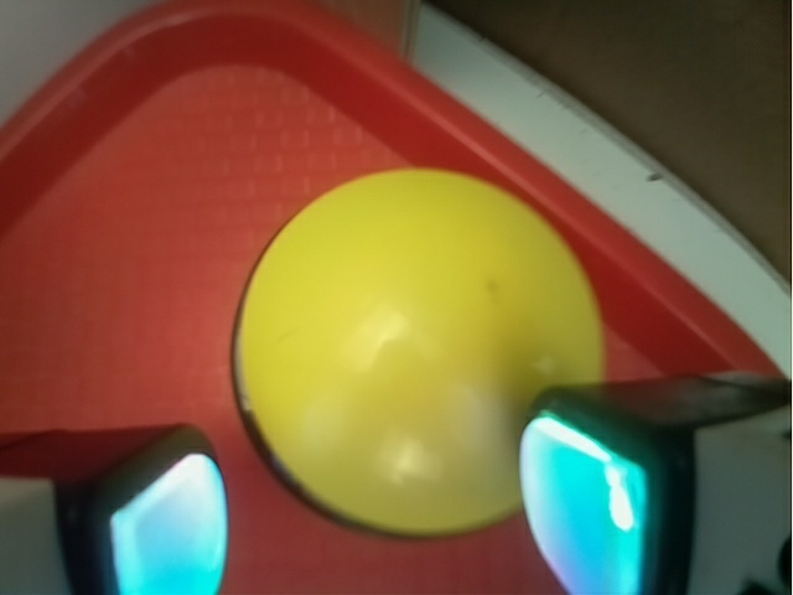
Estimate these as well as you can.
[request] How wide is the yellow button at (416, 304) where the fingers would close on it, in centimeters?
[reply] 5.7 centimeters
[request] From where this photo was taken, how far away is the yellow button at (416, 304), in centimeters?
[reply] 7.3 centimeters
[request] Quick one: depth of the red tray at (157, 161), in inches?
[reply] 4.8 inches
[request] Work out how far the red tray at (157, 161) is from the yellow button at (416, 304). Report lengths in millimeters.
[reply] 98 millimeters
